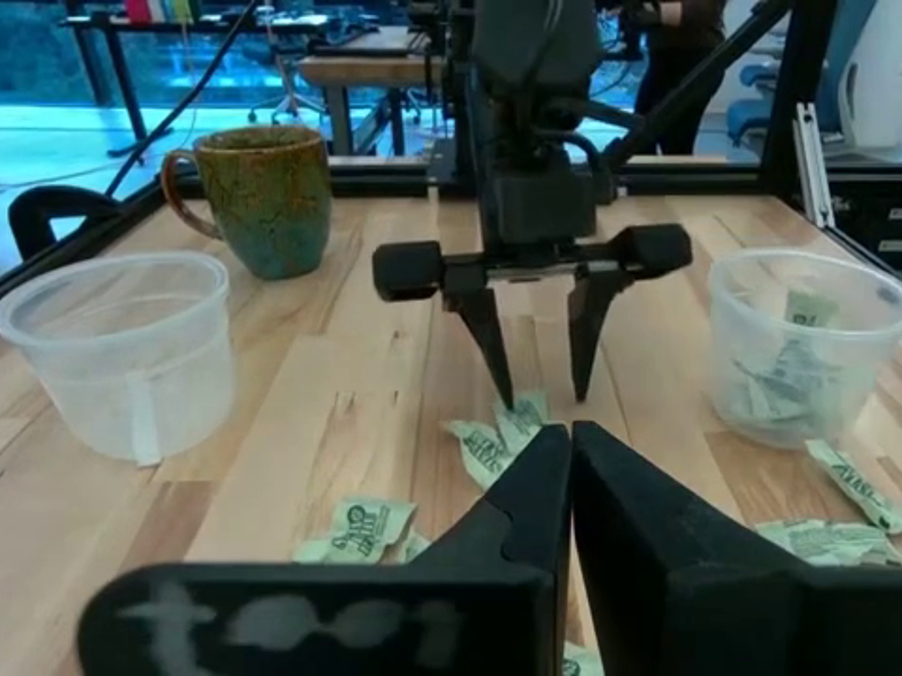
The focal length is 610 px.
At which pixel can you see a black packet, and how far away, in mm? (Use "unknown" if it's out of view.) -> unknown
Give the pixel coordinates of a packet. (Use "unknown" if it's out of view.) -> (498, 442)
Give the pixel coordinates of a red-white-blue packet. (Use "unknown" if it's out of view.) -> unknown
